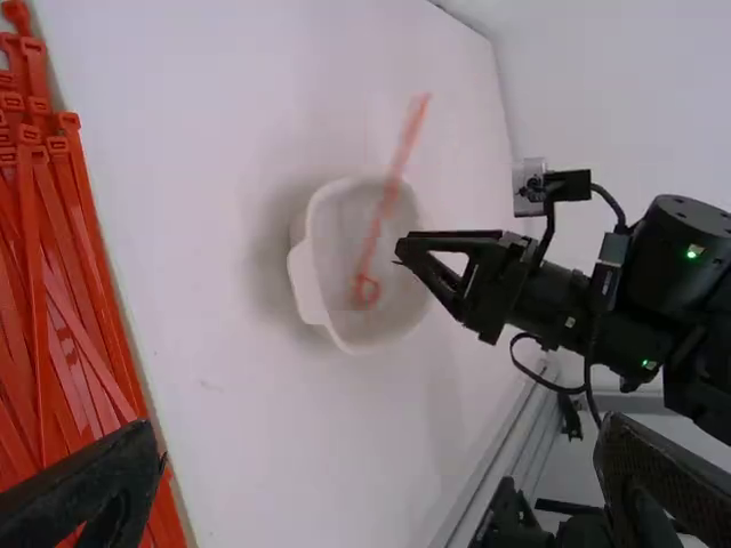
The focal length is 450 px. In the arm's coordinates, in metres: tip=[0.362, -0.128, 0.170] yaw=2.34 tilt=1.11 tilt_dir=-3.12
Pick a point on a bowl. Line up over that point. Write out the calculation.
Bowl: at (307, 258)
Going straight down, the gripper lands at: (44, 418)
Error right in the picture: about 0.136 m
Error up in the picture: about 0.106 m
Picture right, in the arm's axes = (cos(yaw), sin(yaw)) = (cos(2.34), sin(2.34)) = (-0.696, 0.718)
Picture up, in the arm's axes = (-sin(yaw), cos(yaw)) = (-0.718, -0.696)
Move = error right * picture right + error up * picture up = 0.136 * (-0.696, 0.718) + 0.106 * (-0.718, -0.696) = (-0.171, 0.024) m
Target = tip + move = (0.362, -0.128) + (-0.171, 0.024) = (0.191, -0.104) m
Length of the move = sqrt((-0.171)^2 + 0.024^2) = 0.173 m
Lined up to begin with (within 0.02 m)? 0.173 >= 0.02, so no
